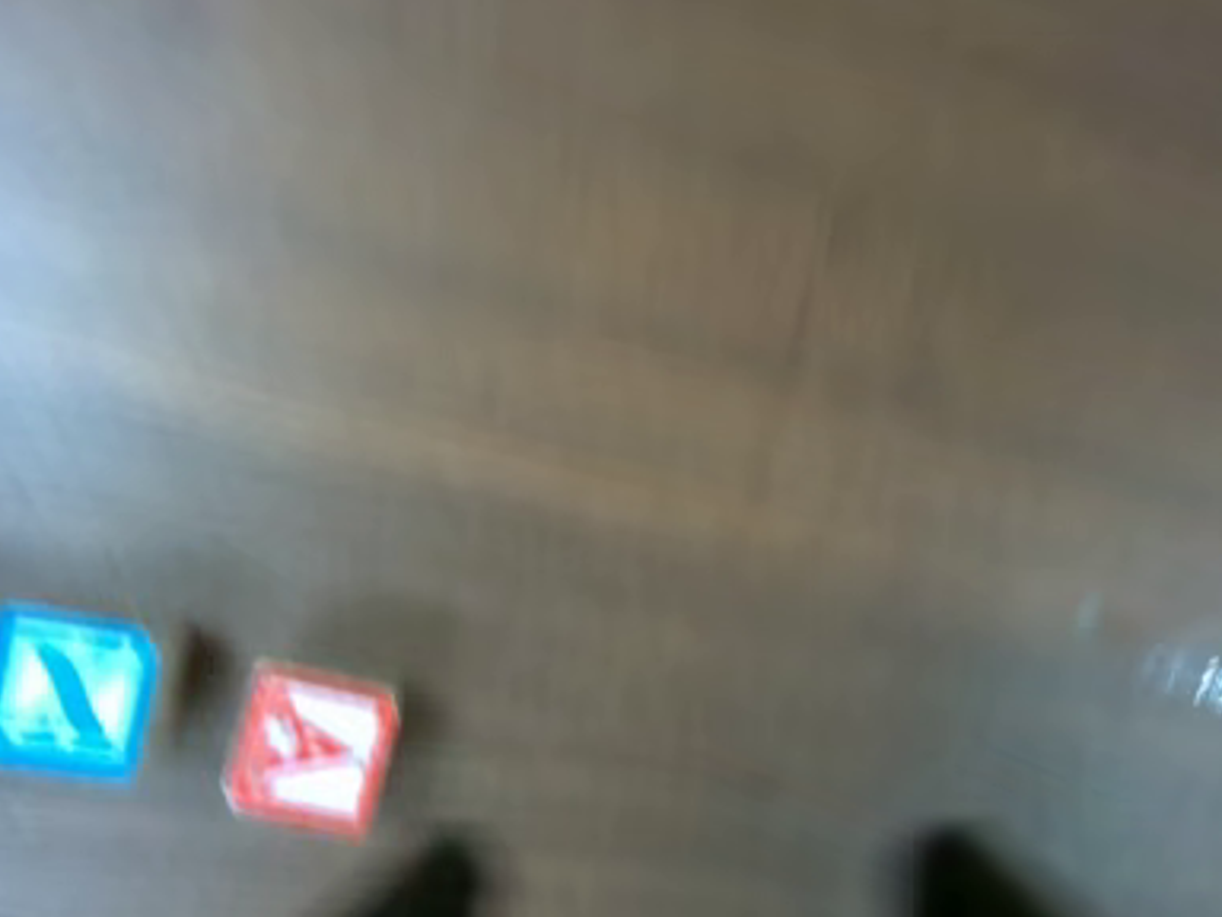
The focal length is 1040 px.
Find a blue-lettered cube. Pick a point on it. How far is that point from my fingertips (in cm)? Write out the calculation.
Where the fingertips would meet: pixel (700, 872), depth ≈ 9.5 cm
Blue-lettered cube: pixel (68, 667), depth ≈ 20.8 cm
Ahead = object depth - fingertip depth = 20.8 - 9.5 = 11.3 cm
Right of the fingertips ≈ -12.9 cm
Down from the fingertips ≈ -0.1 cm
Total distance = √(ahead² + right² + down²) = √(11.3² + (-12.9)² + (-0.1)²) = 17.1 cm
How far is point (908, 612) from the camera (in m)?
0.288
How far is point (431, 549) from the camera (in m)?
0.256
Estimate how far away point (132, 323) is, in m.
0.239
